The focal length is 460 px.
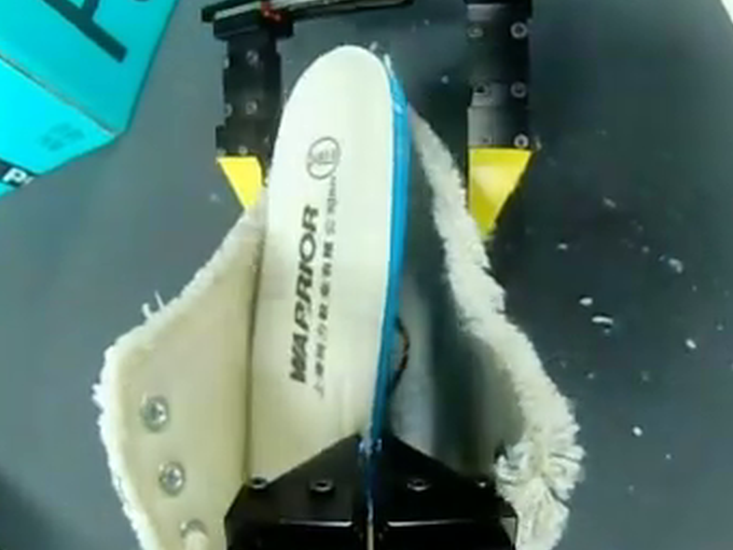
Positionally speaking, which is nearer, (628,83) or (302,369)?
(302,369)

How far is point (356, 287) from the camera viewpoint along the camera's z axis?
10.9 centimetres

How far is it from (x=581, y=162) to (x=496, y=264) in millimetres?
58

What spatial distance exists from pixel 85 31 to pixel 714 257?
38.5 centimetres

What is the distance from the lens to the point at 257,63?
0.16 metres

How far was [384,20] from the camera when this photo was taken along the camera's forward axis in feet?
0.73

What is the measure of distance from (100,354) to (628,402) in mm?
260

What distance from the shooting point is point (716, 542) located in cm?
11.5

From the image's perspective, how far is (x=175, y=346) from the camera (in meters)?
0.10

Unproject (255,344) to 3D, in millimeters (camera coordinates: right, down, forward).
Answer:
(-31, 19, 123)

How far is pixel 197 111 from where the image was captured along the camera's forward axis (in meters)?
0.25

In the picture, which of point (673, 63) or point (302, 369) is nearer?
point (302, 369)

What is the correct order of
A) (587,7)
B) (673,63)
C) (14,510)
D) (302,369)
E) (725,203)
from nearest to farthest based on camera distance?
(302,369) < (725,203) < (673,63) < (587,7) < (14,510)

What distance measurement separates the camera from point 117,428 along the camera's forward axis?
0.08m

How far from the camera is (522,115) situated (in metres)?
0.13

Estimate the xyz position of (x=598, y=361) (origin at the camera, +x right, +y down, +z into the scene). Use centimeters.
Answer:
(8.5, 3.2, 15.1)

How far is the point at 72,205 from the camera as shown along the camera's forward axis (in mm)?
268

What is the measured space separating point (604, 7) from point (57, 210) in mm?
373

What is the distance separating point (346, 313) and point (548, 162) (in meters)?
0.12

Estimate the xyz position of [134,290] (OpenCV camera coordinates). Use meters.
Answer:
(-0.126, 0.008, 0.227)

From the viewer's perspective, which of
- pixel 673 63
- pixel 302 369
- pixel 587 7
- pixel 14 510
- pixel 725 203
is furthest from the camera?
pixel 14 510

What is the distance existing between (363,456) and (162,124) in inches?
9.58
